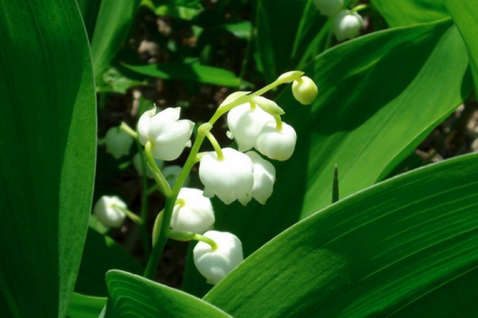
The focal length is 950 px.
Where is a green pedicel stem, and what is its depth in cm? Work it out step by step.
Position in the image: (188, 168)
Edges: (144, 275), (291, 72)
Span in pixels = sqrt((291 - 144)**2 + (275 - 72)**2) = 251 px
Physical span ~ 3.6 cm
Distance = focal length * physical span / span in pixels = 950 * 3.6 / 251 = 13.6 cm
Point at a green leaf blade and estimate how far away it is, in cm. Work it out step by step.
Position in the image: (152, 299)
Edges: (108, 288), (230, 316)
Span in pixels = sqrt((230 - 108)**2 + (316 - 288)**2) = 125 px
Physical span ~ 1.6 cm
Distance = focal length * physical span / span in pixels = 950 * 1.6 / 125 = 12.2 cm
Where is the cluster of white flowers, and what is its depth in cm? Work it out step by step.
Position in the image: (215, 169)
Edges: (153, 234), (304, 76)
Span in pixels = sqrt((304 - 153)**2 + (234 - 76)**2) = 219 px
Physical span ~ 3.1 cm
Distance = focal length * physical span / span in pixels = 950 * 3.1 / 219 = 13.4 cm
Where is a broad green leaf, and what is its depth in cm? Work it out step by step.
Position in the image: (356, 124)
Edges: (184, 286), (455, 29)
Span in pixels = sqrt((455 - 184)**2 + (286 - 29)**2) = 373 px
Physical span ~ 6.5 cm
Distance = focal length * physical span / span in pixels = 950 * 6.5 / 373 = 16.6 cm
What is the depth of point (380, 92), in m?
0.169
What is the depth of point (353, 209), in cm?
12.4
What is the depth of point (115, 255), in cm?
18.3
